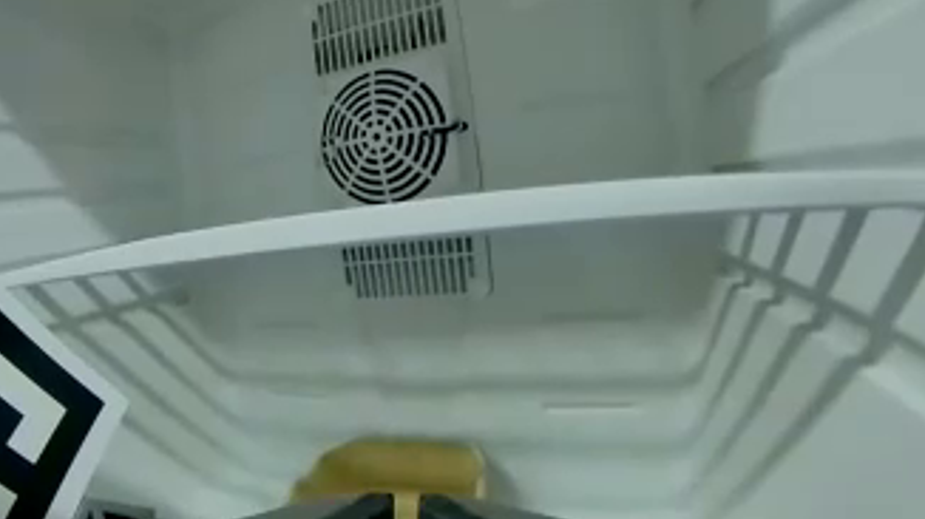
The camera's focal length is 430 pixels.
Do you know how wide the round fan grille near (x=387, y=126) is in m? 0.084 m.
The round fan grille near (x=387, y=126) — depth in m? 0.247 m.
